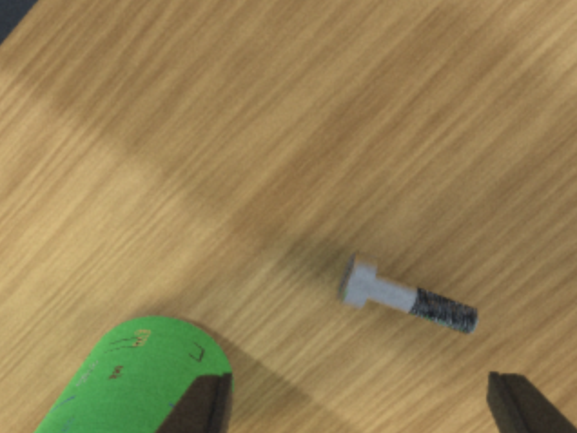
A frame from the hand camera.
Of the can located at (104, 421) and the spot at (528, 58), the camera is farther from the spot at (528, 58).
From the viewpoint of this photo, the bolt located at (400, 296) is 8.3 inches away.
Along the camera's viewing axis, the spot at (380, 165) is 8.3 inches out.
